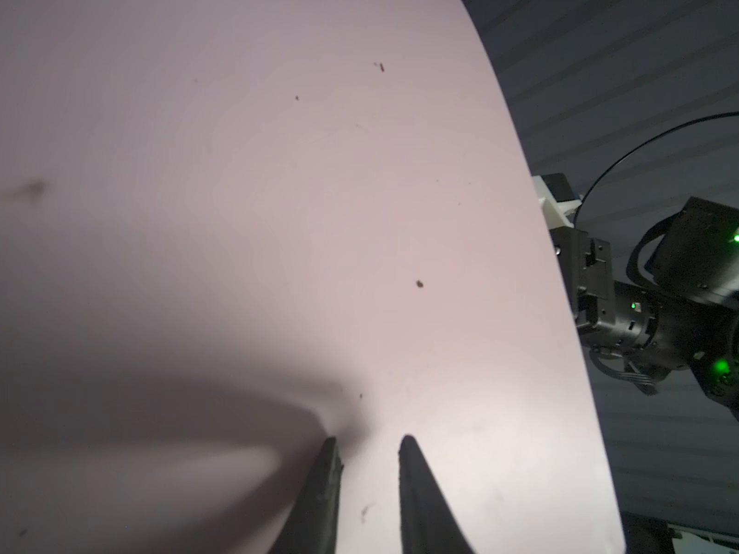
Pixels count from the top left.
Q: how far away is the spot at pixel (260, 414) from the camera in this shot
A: approx. 9.0 centimetres
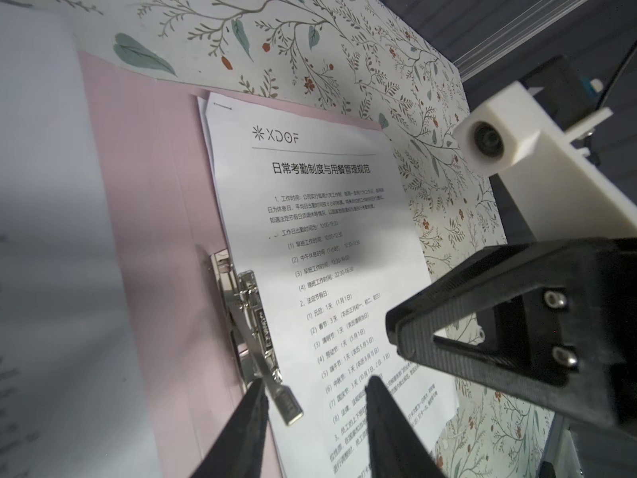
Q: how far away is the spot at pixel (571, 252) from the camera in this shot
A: approx. 10.4 centimetres
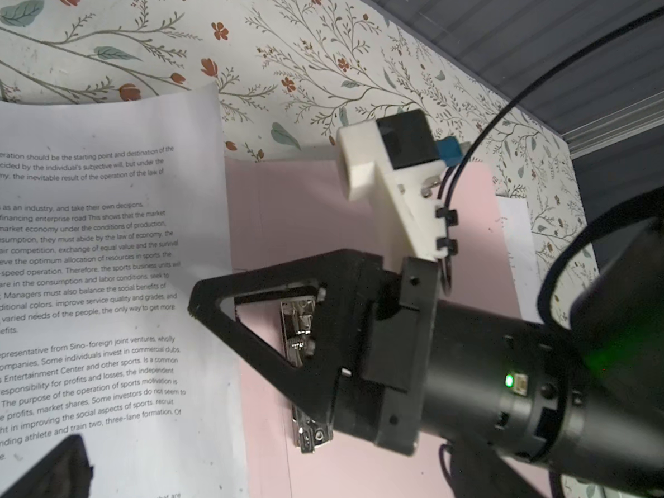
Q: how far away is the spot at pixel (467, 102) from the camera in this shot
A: approx. 57.2 centimetres
